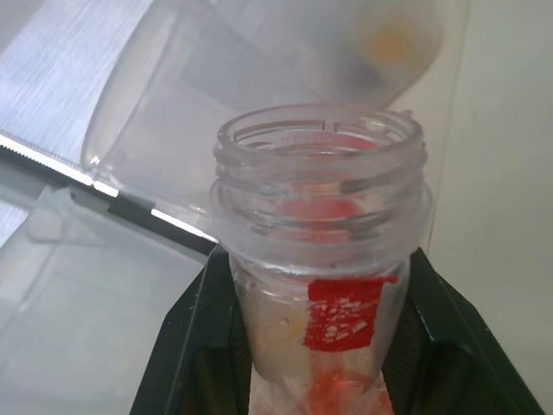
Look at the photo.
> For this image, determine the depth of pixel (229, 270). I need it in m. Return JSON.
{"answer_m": 0.070}
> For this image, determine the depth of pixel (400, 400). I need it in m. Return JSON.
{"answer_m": 0.069}
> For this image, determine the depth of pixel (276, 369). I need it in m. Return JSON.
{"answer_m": 0.065}
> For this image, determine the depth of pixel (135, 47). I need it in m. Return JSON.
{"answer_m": 0.293}
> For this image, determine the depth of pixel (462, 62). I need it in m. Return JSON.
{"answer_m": 0.345}
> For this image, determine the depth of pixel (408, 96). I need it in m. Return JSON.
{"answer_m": 0.403}
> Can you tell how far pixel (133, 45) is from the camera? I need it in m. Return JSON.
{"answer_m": 0.295}
